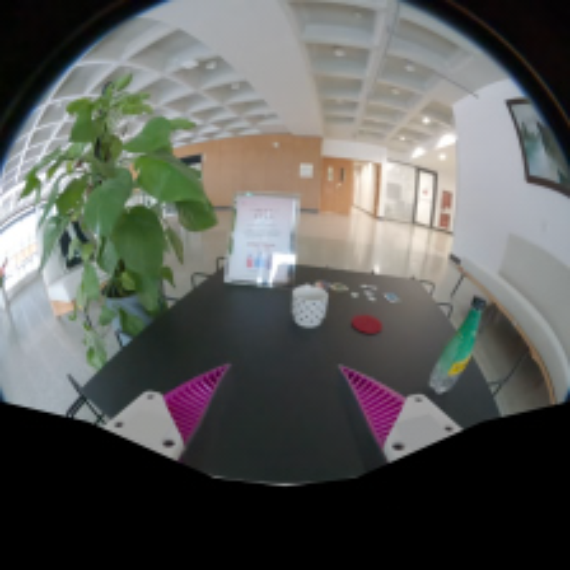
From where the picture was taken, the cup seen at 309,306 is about 53 cm away.
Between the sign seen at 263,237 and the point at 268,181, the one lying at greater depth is the point at 268,181.
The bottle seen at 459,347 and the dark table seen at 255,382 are 38 cm apart.
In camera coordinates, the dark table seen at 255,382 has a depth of 38 cm.
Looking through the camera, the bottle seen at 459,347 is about 29 cm away.
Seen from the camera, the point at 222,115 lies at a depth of 453 cm.
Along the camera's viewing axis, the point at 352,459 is 23 cm out.
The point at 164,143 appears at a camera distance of 43 cm.
